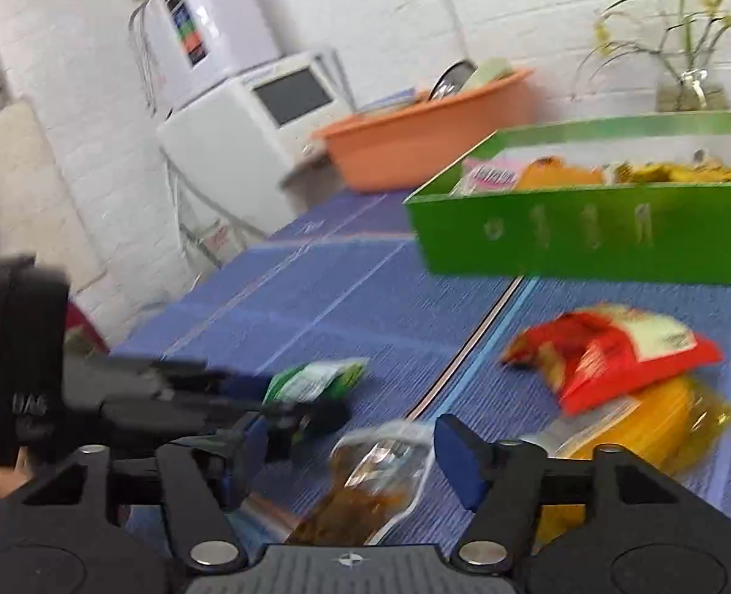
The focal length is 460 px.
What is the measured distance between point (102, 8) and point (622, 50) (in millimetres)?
1256

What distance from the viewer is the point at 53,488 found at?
0.214ft

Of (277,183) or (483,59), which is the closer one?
(483,59)

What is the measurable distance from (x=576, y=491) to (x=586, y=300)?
227mm

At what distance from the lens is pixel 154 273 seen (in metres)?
1.128

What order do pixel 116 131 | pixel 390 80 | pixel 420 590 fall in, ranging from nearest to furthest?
pixel 420 590 → pixel 390 80 → pixel 116 131

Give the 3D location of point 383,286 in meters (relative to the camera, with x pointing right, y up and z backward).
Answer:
(0.016, 0.010, -0.404)

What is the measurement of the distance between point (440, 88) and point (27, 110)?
99.0 cm

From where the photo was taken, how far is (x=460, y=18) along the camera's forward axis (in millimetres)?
668

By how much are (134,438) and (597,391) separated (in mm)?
185

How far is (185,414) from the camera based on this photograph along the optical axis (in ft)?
0.610

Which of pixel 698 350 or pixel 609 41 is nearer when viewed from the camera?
pixel 698 350

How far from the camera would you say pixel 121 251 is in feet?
3.482

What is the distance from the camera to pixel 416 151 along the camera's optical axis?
58.0 cm

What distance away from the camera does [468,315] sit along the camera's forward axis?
0.316m

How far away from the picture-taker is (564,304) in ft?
0.931

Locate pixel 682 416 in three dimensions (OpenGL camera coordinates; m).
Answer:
(0.125, -0.046, -0.143)

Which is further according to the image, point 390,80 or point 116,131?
point 116,131

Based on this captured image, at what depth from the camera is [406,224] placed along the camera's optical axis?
0.519m

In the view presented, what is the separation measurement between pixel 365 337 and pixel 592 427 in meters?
0.211

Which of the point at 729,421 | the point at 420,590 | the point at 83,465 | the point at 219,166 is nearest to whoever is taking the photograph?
the point at 420,590

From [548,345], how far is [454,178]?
0.244 metres

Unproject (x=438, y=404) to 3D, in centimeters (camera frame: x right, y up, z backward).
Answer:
(4.1, -6.0, -24.9)
